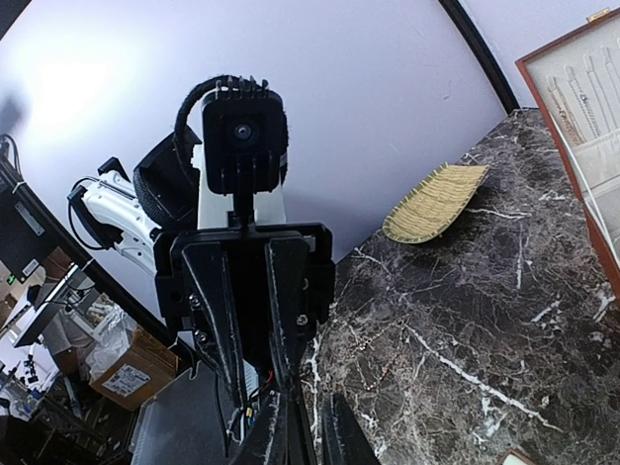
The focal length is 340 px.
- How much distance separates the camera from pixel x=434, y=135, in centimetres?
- 71.4cm
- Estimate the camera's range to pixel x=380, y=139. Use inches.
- 27.5in
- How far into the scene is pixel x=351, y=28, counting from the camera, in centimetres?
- 61.4cm
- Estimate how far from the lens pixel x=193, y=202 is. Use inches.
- 9.2in
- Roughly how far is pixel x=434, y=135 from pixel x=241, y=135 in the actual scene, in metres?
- 0.670m
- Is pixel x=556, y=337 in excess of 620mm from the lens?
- No
